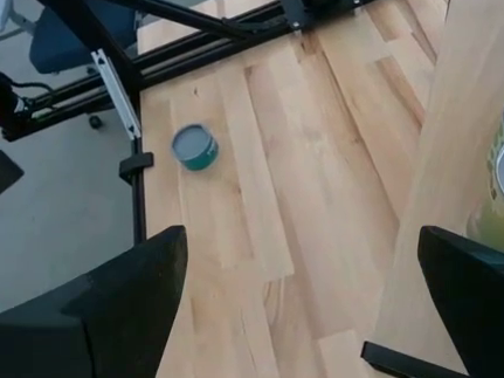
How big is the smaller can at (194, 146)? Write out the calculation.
Physical size ≈ 7.3 cm
Opposite edges: (179, 130), (211, 163)
Size in pixels = √((211 − 179)² + (163 − 130)²) = 46 px
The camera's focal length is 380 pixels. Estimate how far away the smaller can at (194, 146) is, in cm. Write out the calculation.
Distance = focal length × physical size ÷ size in pixels = 380 × 7.3 ÷ 46 = 60.3 cm
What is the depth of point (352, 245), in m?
0.461
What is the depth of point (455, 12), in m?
0.402
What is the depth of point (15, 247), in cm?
169.4
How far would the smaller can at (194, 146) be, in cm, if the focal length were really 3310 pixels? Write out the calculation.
Distance = focal length × physical size ÷ size in pixels = 3310 × 7.3 ÷ 46 = 525.3 cm
